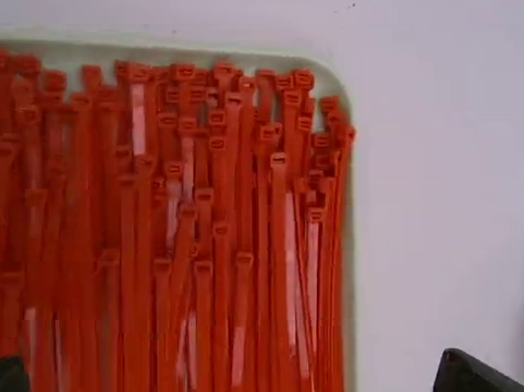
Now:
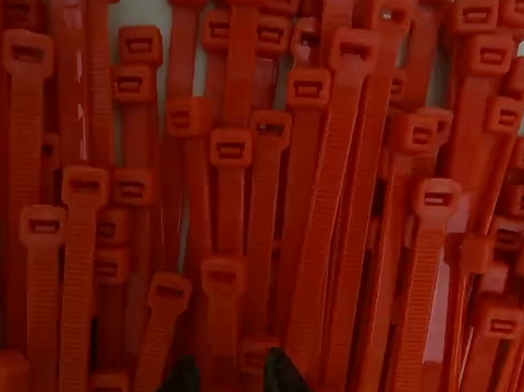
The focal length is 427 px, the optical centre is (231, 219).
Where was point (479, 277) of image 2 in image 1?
[303, 194]
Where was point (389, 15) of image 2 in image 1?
[248, 85]
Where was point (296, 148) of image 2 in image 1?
[215, 144]
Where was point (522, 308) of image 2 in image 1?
[323, 206]
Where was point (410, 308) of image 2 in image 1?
[275, 213]
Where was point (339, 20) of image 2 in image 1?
[226, 87]
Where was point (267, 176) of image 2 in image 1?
[203, 157]
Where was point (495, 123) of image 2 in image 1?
[299, 126]
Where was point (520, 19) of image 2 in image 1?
[302, 82]
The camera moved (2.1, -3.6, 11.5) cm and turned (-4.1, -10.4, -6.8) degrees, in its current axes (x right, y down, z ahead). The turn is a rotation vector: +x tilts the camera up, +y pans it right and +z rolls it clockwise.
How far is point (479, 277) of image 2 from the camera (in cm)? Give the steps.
Same point in image 1: (303, 194)
Lens distortion: small
With the camera's turn undone = (303, 194) rotated by (4.1, 10.4, 6.8) degrees = (391, 175)
Disparity in y = 175 − 277 = -102 px
Pixels from centre = 175 − 219 = -44 px
Depth = (focal length × move down − pixels from centre × move ahead) ÷ disparity = (427 × (-3.6) − (-44) × 11.5) ÷ (-102) = (-1537.2 − (-506)) ÷ (-102) = -1031.2 ÷ (-102) = 10.1 cm
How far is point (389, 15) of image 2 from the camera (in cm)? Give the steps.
Same point in image 1: (248, 85)
Lens distortion: small
With the camera's turn undone = (248, 85) rotated by (4.1, 10.4, 6.8) degrees = (347, 54)
Disparity in x = 347 − 389 = -42 px
Pixels from centre = 347 − 231 = 116 px
Depth = (focal length × move right − pixels from centre × move ahead) ÷ disparity = (427 × 2.1 − 116 × 11.5) ÷ (-42) = (896.7 − 1334) ÷ (-42) = -437.3 ÷ (-42) = 10.4 cm
